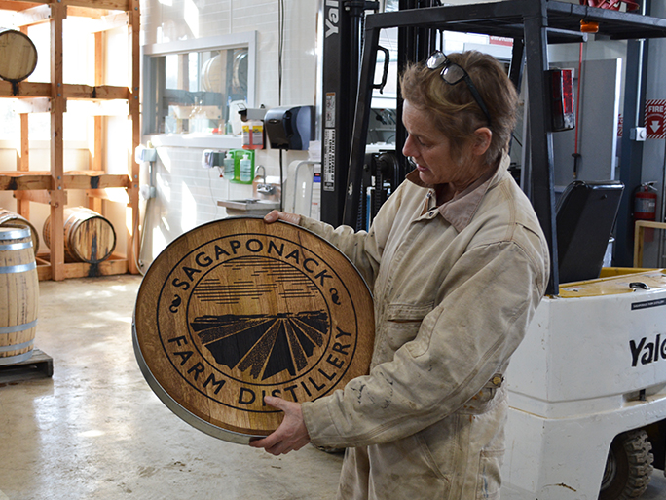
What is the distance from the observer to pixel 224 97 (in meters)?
8.21

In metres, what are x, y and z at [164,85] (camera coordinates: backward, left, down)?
(-9.34, 2.12, -2.07)

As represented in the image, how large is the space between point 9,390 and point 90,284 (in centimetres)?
374

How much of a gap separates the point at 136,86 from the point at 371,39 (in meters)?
6.17

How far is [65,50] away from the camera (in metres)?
10.4

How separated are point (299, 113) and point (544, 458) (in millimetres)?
4401

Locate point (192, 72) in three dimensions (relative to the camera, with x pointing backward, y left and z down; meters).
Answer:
(-8.64, 1.64, -2.06)

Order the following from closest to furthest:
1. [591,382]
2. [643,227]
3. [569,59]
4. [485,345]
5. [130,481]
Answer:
1. [485,345]
2. [591,382]
3. [130,481]
4. [643,227]
5. [569,59]

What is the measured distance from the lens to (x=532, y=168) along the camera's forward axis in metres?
2.94

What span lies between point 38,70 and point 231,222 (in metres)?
9.83

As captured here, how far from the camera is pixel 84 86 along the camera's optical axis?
352 inches

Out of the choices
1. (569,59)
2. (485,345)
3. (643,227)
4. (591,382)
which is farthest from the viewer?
(569,59)

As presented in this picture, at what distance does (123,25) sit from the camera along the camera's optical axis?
9.33 meters

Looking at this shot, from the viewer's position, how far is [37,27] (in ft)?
33.8

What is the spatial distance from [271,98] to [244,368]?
598 centimetres

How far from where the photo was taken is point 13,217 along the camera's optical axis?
6675mm

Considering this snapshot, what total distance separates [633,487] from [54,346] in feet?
15.2

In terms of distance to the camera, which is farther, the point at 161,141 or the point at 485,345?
the point at 161,141

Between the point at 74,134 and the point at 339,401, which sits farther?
the point at 74,134

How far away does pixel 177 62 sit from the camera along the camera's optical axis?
8.95 metres

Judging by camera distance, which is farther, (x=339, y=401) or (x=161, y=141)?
(x=161, y=141)

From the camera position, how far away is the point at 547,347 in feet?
10.1

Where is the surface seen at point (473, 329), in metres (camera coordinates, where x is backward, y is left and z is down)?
(-1.52, -0.29, 0.16)
